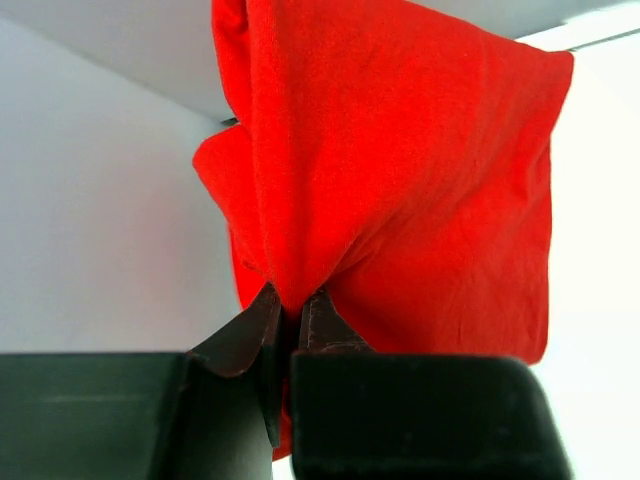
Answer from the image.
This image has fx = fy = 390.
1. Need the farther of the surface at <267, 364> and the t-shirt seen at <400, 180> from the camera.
t-shirt seen at <400, 180>
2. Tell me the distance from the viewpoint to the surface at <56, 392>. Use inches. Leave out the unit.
1.3
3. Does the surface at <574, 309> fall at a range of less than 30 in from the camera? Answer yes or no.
yes
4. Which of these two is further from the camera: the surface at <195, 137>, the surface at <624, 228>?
surface at <195, 137>
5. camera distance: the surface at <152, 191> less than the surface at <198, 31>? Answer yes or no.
no
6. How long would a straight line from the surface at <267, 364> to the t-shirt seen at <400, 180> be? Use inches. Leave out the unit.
3.2
